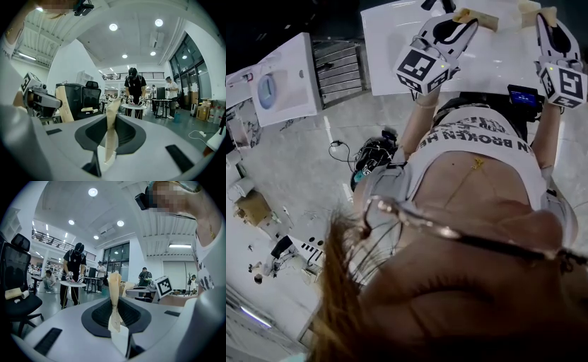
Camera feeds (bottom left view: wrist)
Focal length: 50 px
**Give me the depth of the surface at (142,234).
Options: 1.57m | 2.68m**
1.57m

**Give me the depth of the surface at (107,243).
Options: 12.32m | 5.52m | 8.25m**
5.52m

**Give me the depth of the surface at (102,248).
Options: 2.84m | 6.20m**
6.20m

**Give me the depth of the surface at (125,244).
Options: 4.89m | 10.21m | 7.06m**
4.89m

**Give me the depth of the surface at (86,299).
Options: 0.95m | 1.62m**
1.62m

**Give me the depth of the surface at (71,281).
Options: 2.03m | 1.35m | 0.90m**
0.90m

